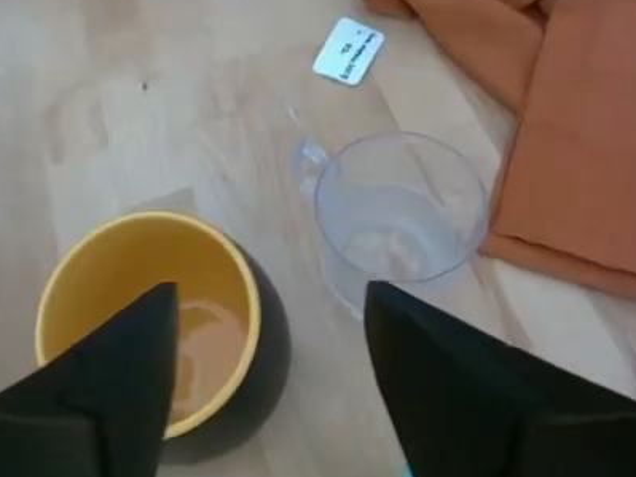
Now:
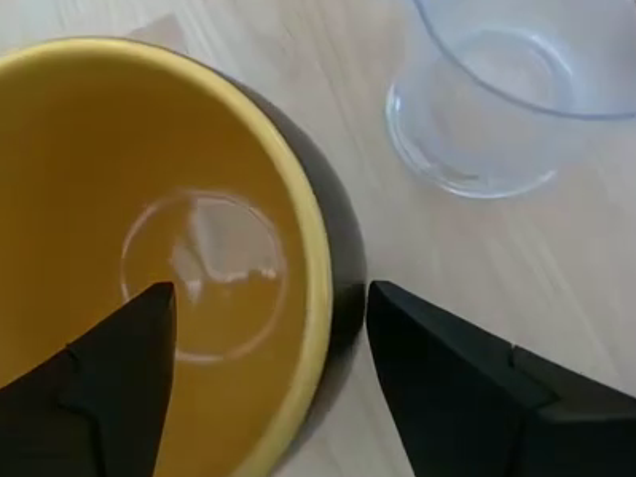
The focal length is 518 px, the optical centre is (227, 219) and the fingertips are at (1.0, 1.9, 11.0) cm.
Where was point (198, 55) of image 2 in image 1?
[206, 216]
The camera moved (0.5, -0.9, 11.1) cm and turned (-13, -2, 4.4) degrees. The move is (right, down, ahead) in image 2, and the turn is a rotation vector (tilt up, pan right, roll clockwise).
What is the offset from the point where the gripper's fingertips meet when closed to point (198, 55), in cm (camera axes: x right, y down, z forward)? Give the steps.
Same point in image 1: (206, 216)
Lens distortion: small
Without the rotation = (206, 216) rotated by (13, 2, -4.4) degrees = (219, 97)
Disparity in y = 97 − 55 = 42 px
Pixels from centre = 97 − 219 = -122 px
Depth = (focal length × move down − pixels from centre × move ahead) / disparity = (518 × (-0.9) − (-122) × 11.1) / 42 = (-466.2 − (-1354.2)) / 42 = 888 / 42 = 21.1 cm
Right of the camera = (x − centre x) × depth / focal length = (198 − 227) × 21.1 / 518 = -1.2 cm
Down from the camera = (y − centre y) × depth / focal length = (55 − 219) × 21.1 / 518 = -6.7 cm
Offset = (right, down, depth) − fingertips = (-1.2, -6.7, 21.1) − (1.0, 1.9, 11.0) = (-2.2, -8.6, 10.1) cm
If I closed now, would that point be between the fingertips? no
